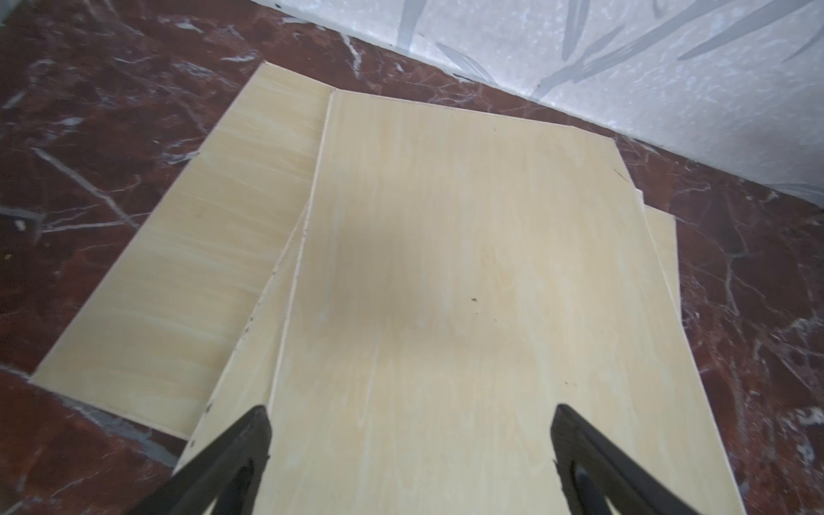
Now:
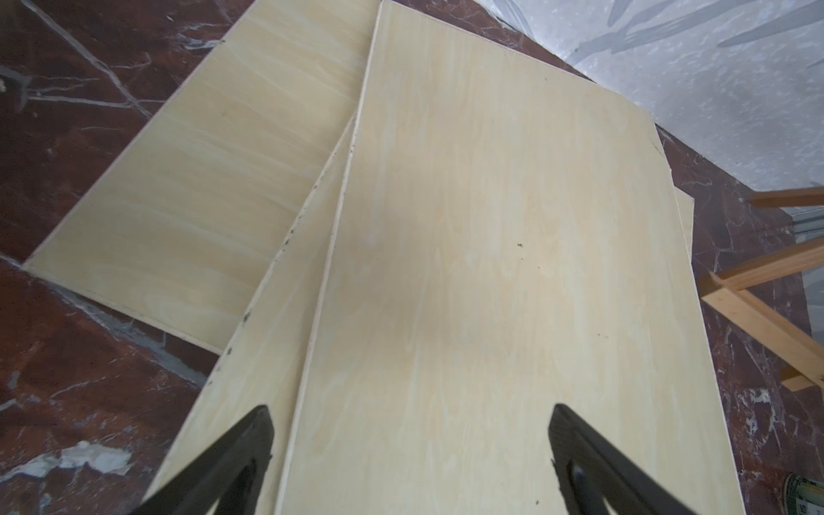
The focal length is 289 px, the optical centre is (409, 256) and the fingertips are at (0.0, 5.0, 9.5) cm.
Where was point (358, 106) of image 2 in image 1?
[311, 192]
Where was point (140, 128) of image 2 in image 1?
[129, 240]
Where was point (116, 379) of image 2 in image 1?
[108, 473]
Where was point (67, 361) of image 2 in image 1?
[65, 460]
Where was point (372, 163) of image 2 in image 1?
[324, 243]
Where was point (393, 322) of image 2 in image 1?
[345, 398]
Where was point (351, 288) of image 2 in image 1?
[304, 368]
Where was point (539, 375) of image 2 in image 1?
[501, 436]
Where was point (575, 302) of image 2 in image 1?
[538, 350]
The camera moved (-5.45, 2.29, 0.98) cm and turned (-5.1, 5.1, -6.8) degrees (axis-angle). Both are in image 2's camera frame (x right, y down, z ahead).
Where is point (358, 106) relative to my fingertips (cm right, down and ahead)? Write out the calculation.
Same point in image 1: (311, 192)
Lens distortion: small
Corrected for the turn = (311, 192) rotated by (5.1, -5.1, 6.8) degrees = (289, 148)
Disparity in x = 289 - 358 = -69 px
Pixels from centre = 289 - 409 = -120 px
Depth = (focal length * move right - pixels from centre * move ahead) / disparity = (289 * (-5.45) - (-120) * 0.98) / (-69) = (-1575.05 - (-117.6)) / (-69) = -1457.45 / (-69) = 21.1 cm
Right of the camera ~ -3.7 cm
Down from the camera ~ -10.3 cm
Offset = (right, down, depth) - fingertips = (-3.7, -10.3, 21.1) - (0.0, 5.0, 9.5) = (-3.7, -15.3, 11.6) cm
Would the fingertips close on that exact spot? no
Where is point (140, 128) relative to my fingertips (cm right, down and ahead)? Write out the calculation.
Same point in image 1: (129, 240)
Lens distortion: small
Corrected for the turn = (129, 240) rotated by (5.1, -5.1, 6.8) degrees = (75, 172)
Disparity in x = 75 - 140 = -65 px
Pixels from centre = 75 - 409 = -334 px
Depth = (focal length * move right - pixels from centre * move ahead) / disparity = (289 * (-5.45) - (-334) * 0.98) / (-65) = (-1575.05 - (-327.32)) / (-65) = -1247.73 / (-65) = 19.2 cm
Right of the camera ~ -17.9 cm
Down from the camera ~ -8.0 cm
Offset = (right, down, depth) - fingertips = (-17.9, -8.0, 19.2) - (0.0, 5.0, 9.5) = (-17.9, -13.0, 9.7) cm
Would the fingertips close on that exact spot? no
